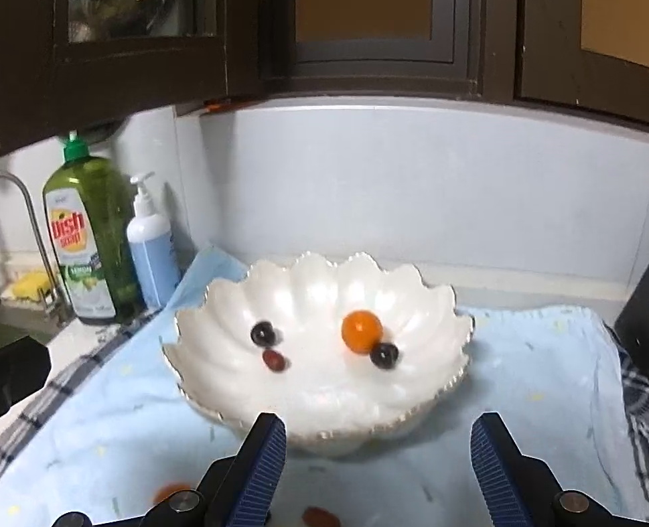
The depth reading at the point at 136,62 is 322 mm.
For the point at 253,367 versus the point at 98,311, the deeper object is the point at 98,311.
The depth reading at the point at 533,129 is 394 mm.
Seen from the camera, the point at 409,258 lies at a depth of 499 mm.
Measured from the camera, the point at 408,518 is 249 mm away.
